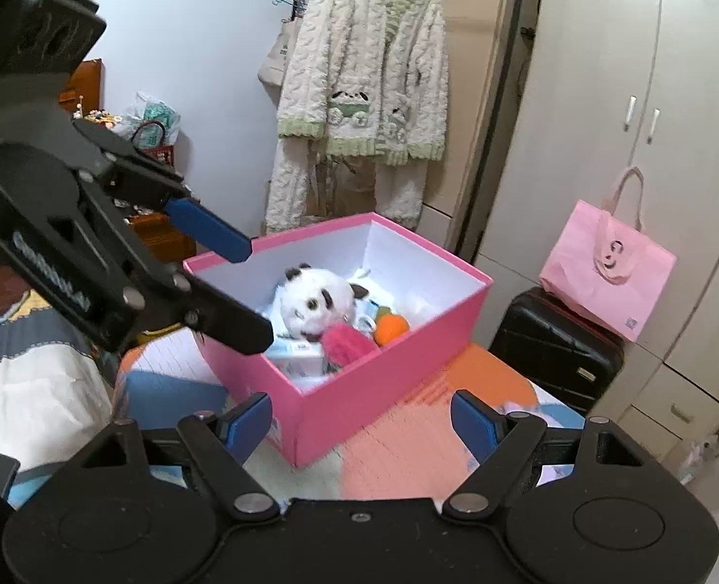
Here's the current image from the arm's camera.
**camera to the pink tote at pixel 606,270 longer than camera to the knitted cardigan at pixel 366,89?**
no

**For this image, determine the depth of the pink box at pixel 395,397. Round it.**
~37 cm

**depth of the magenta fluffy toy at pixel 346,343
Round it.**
~34 cm

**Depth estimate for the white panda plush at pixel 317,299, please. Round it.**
~36 cm

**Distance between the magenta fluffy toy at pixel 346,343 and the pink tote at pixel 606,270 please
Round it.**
~78 cm

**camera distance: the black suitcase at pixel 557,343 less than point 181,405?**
no

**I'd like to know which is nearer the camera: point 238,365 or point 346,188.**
point 238,365

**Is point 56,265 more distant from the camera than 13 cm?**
no

